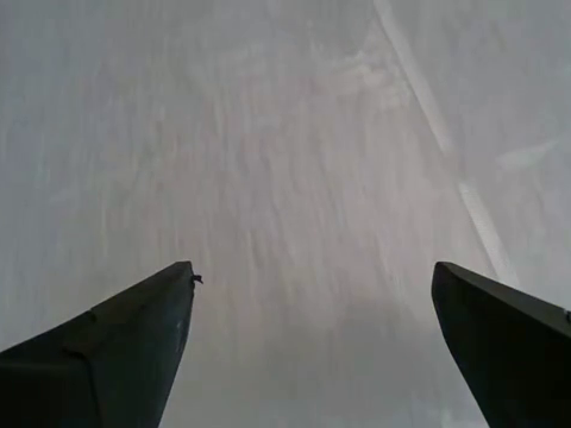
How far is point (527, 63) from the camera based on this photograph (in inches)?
7.73

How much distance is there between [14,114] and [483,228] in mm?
299

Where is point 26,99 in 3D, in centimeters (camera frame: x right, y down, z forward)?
(-17.9, -7.9, 26.1)

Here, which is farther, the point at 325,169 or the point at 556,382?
the point at 325,169

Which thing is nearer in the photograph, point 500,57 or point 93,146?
point 500,57

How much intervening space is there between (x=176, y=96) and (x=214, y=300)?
0.413ft

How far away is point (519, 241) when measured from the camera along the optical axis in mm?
176

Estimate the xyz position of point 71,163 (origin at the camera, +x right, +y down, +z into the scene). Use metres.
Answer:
(-0.134, -0.032, 0.238)

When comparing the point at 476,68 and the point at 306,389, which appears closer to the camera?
the point at 306,389

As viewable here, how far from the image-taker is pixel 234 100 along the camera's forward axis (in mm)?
226

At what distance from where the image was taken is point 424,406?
16.6cm

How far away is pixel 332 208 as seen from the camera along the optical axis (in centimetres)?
19.7

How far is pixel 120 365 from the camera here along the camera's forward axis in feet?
0.208

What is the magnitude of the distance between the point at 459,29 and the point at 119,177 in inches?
8.25

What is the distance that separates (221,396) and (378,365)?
0.076 metres

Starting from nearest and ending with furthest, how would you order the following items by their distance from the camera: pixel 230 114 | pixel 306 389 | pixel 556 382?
pixel 556 382 → pixel 306 389 → pixel 230 114

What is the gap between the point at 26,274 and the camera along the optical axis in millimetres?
224

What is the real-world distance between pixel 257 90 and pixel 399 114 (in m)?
0.081

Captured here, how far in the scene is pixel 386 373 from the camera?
0.173 m

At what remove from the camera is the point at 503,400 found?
0.080 meters

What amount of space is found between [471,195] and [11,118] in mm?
293

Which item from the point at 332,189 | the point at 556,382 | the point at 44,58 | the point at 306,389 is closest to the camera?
the point at 556,382

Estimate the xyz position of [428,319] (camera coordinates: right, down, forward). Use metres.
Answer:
(0.064, 0.047, 0.175)
